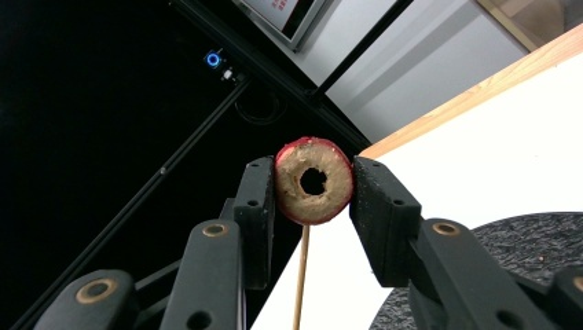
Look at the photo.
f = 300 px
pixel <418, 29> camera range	1.25m
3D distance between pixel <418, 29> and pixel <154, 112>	1.16m
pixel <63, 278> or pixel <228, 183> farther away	pixel <228, 183>
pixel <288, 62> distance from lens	1.39m
